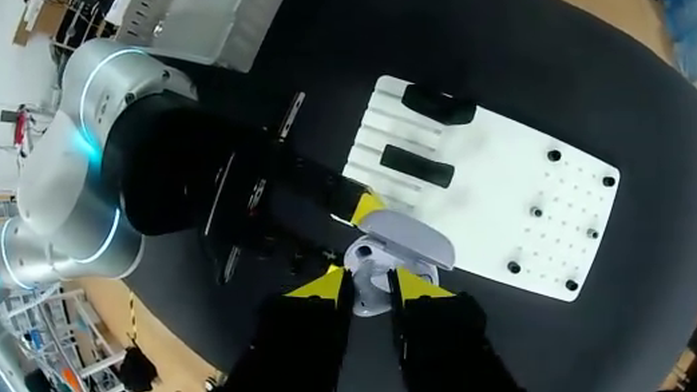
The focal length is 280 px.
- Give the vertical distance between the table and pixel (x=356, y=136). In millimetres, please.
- Pixel (x=356, y=136) is 0 mm above the table.
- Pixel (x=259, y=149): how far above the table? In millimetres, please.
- Measured up from the table, pixel (x=259, y=149) is at 144 mm.
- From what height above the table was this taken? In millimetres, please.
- The camera is 283 mm above the table.
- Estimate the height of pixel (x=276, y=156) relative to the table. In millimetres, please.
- Measured up from the table, pixel (x=276, y=156) is at 141 mm.
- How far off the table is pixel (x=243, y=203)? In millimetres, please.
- Relative to the table, the height of pixel (x=243, y=203) is 144 mm.
